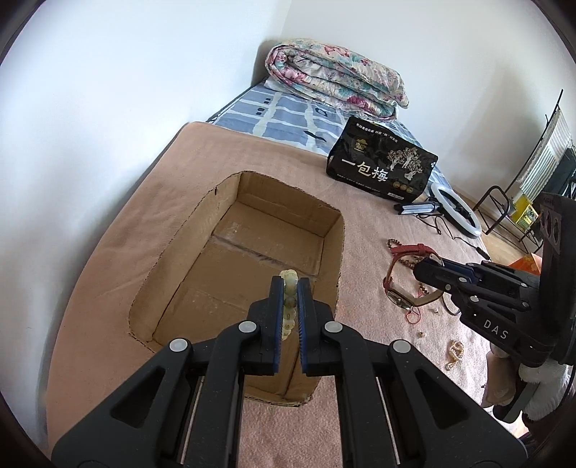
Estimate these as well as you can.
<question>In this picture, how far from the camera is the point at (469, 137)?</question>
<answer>132.2 cm</answer>
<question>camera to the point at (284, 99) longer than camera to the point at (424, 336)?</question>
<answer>yes</answer>
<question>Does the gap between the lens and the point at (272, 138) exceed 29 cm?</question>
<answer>yes</answer>
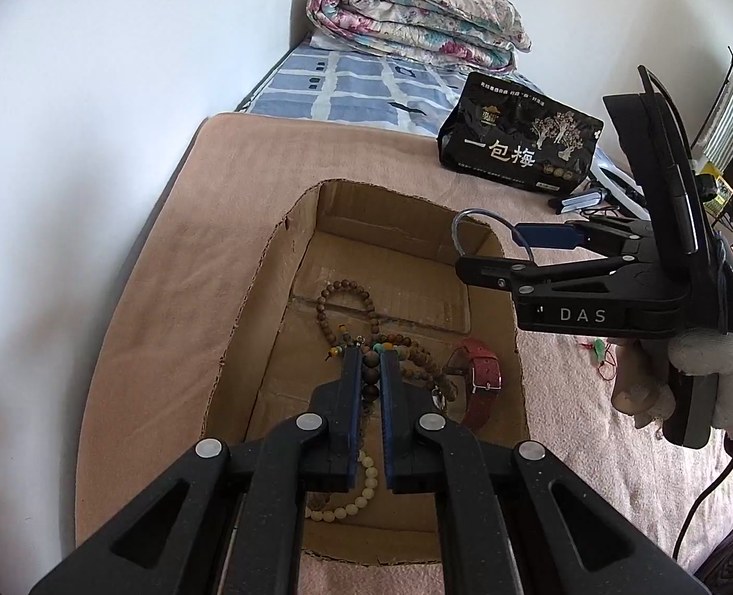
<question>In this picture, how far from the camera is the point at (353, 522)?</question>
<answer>17.1 cm</answer>
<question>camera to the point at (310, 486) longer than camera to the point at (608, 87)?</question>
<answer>no</answer>
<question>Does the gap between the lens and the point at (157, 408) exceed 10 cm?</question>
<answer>yes</answer>
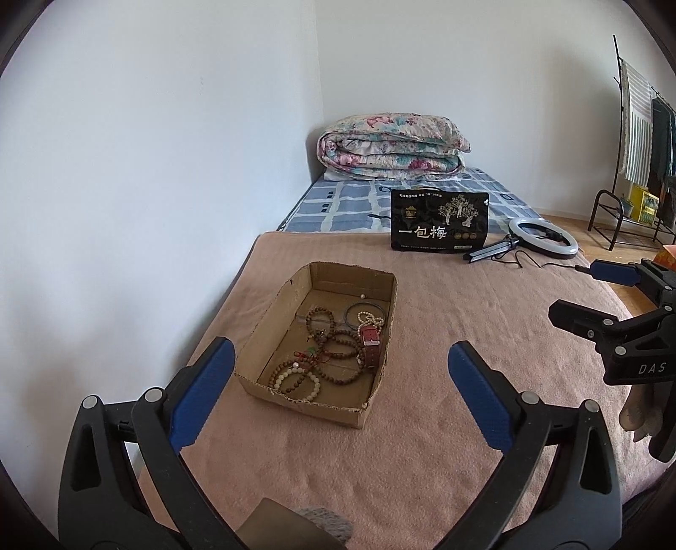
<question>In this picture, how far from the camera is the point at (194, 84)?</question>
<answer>34.1 cm</answer>
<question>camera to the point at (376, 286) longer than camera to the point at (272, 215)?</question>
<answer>no</answer>
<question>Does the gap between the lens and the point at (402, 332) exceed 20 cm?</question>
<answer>yes</answer>
